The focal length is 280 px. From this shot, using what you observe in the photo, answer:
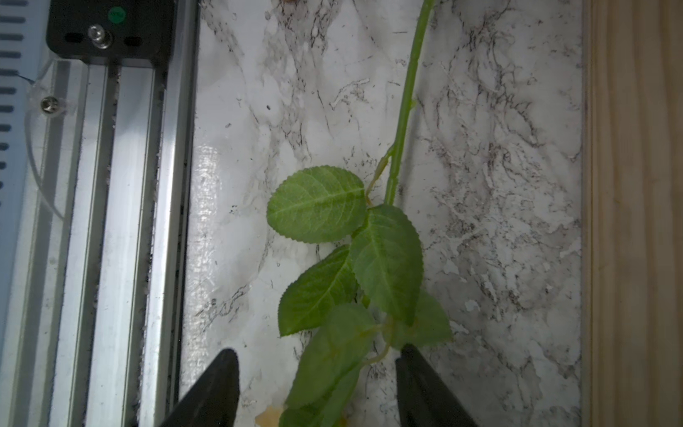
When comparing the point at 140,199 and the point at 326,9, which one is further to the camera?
the point at 326,9

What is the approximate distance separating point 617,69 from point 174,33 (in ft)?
0.92

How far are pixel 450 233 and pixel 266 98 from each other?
145mm

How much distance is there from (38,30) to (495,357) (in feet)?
1.14

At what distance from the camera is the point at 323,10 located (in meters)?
0.19

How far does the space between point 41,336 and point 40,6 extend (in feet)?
0.62

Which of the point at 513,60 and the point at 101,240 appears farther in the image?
the point at 513,60

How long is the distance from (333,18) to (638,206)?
0.21 m

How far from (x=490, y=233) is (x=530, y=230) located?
0.091ft

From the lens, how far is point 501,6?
0.21 m

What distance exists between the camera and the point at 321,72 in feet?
0.60

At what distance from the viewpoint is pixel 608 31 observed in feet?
0.64

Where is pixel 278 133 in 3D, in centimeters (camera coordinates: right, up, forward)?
(-4.2, 4.8, 17.7)

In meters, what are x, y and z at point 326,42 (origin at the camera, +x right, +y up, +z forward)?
(-0.011, 0.109, 0.187)

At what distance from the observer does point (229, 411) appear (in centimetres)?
8.4

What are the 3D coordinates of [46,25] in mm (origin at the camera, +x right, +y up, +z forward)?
(-187, 111, 157)

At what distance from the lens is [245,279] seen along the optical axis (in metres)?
0.17

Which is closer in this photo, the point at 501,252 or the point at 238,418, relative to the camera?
the point at 238,418

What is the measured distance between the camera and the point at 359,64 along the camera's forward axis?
189 millimetres

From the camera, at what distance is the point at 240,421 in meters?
0.16

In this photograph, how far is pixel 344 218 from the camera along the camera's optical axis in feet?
0.49
